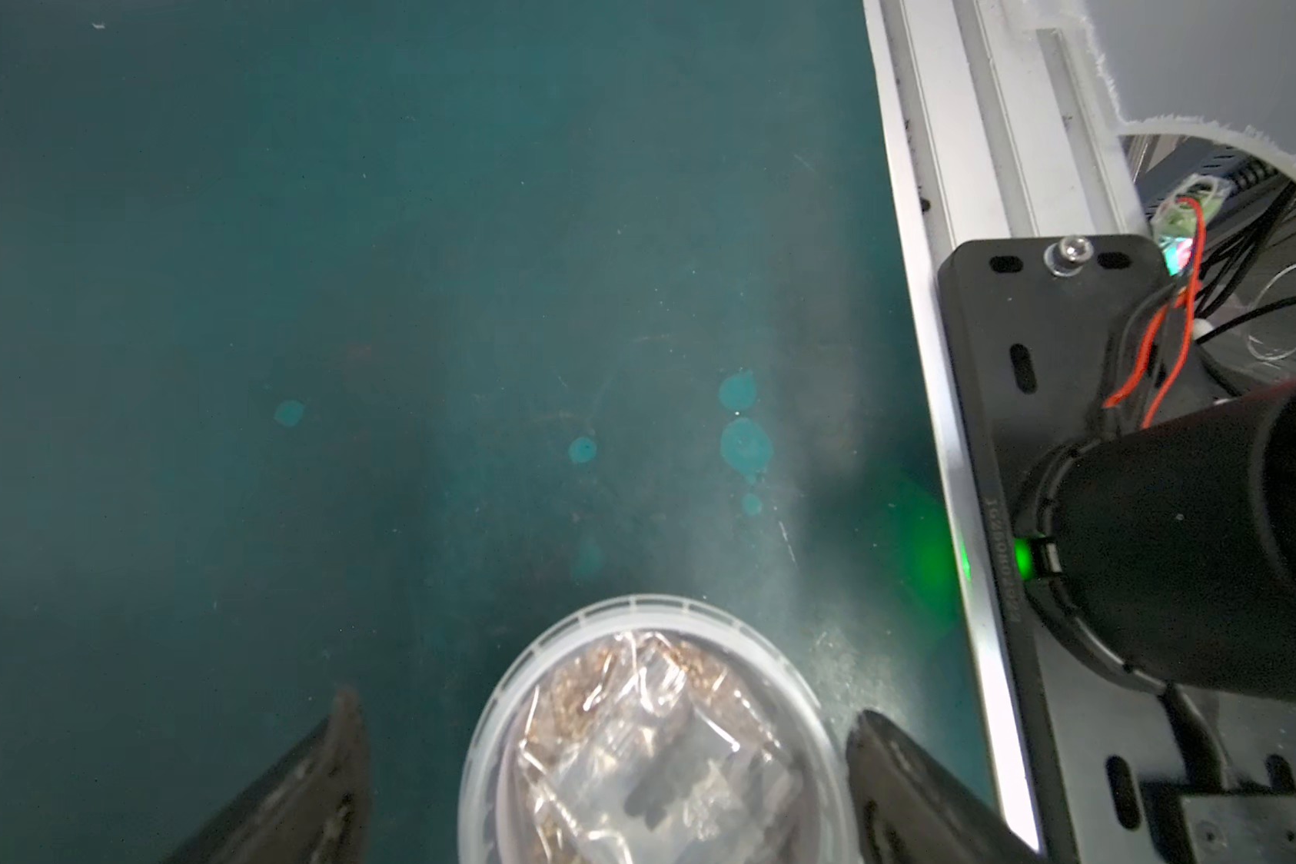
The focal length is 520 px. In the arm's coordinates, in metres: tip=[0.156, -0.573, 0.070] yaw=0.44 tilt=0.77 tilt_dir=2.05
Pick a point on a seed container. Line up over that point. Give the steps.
Seed container: at (658, 765)
Spot straight below the gripper: (609, 738)
Offset right in the picture ~ 0.009 m
Offset up in the picture ~ -0.003 m
Picture right, in the arm's axes = (cos(yaw), sin(yaw)) = (cos(0.44), sin(0.44)) = (0.905, 0.426)
Picture up, in the arm's axes = (-sin(yaw), cos(yaw)) = (-0.426, 0.905)
Move = offset right * picture right + offset up * picture up = 0.009 * (0.905, 0.426) + (-0.003) * (-0.426, 0.905) = (0.009, 0.001) m
Goal = tip + move = (0.156, -0.573) + (0.009, 0.001) = (0.165, -0.572) m
Distance to move = sqrt(0.009**2 + 0.001**2) = 0.009 m
Lined up already (within 0.02 m)? 0.009 < 0.02, so yes
